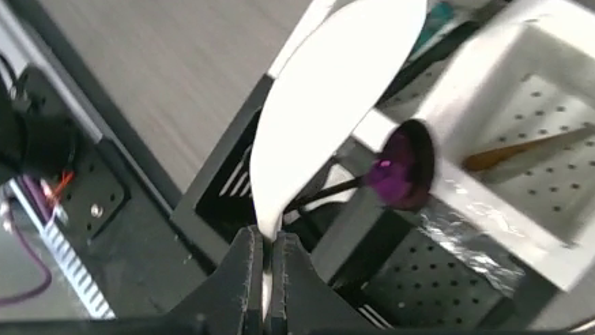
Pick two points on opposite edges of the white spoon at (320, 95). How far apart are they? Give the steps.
True size ≈ 2.1 cm
Endpoints: (283, 68), (357, 123)
Apparent size = √((357 − 283)² + (123 − 68)²) = 92 px
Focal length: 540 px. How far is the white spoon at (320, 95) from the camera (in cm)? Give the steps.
Depth = focal length × true size ÷ apparent size = 540 × 2.1 ÷ 92 = 12.3 cm
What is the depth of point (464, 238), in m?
0.252
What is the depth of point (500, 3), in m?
0.249
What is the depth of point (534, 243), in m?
0.239
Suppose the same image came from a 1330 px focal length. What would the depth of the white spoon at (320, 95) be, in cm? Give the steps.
Depth = focal length × true size ÷ apparent size = 1330 × 2.1 ÷ 92 = 30.4 cm
